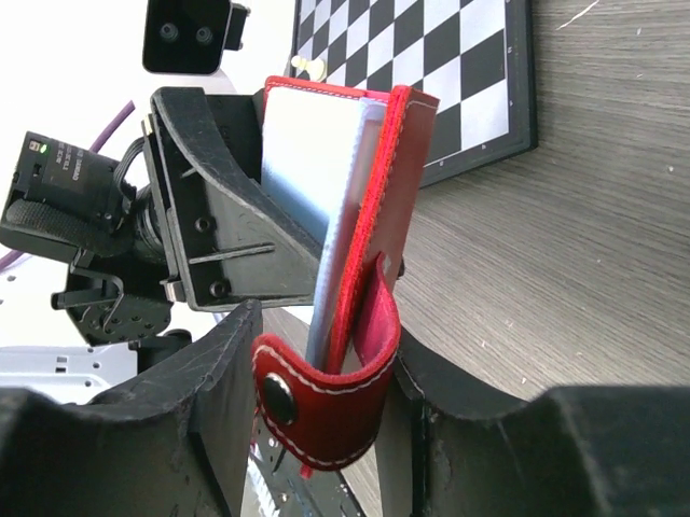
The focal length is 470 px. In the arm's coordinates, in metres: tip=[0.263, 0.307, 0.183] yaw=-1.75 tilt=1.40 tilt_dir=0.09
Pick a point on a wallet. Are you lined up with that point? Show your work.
Wallet: pixel (320, 403)
Spot straight below the gripper: (599, 358)
Error right in the image ≈ 0.037 m, after correcting for the viewing angle (in raw pixels, the point is left of the landing spot)
Error up in the image ≈ -0.032 m
Image right, in the arm's axes = (cos(yaw), sin(yaw)) = (cos(-1.75), sin(-1.75)) = (-0.178, -0.984)
Image up, in the arm's axes = (-sin(yaw), cos(yaw)) = (0.984, -0.178)
Move = error right × image right + error up × image up = 0.037 × (-0.178, -0.984) + (-0.032) × (0.984, -0.178) = (-0.038, -0.031) m
Goal = tip + move = (0.263, 0.307) + (-0.038, -0.031) = (0.225, 0.276) m
Distance to move = √((-0.038)² + (-0.031)²) = 0.049 m
Lined up (within 0.02 m)? 0.049 ≥ 0.02, so no
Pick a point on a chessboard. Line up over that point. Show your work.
Chessboard: pixel (447, 47)
Spot straight below the gripper: (599, 358)
Error right in the image ≈ -0.042 m
Error up in the image ≈ 0.222 m
Image right, in the arm's axes = (cos(yaw), sin(yaw)) = (cos(-1.75), sin(-1.75)) = (-0.178, -0.984)
Image up, in the arm's axes = (-sin(yaw), cos(yaw)) = (0.984, -0.178)
Move = error right × image right + error up × image up = -0.042 × (-0.178, -0.984) + 0.222 × (0.984, -0.178) = (0.226, 0.002) m
Goal = tip + move = (0.263, 0.307) + (0.226, 0.002) = (0.489, 0.309) m
Distance to move = √(0.226² + 0.002²) = 0.226 m
Lined up to begin with (within 0.02 m)? 0.226 ≥ 0.02, so no
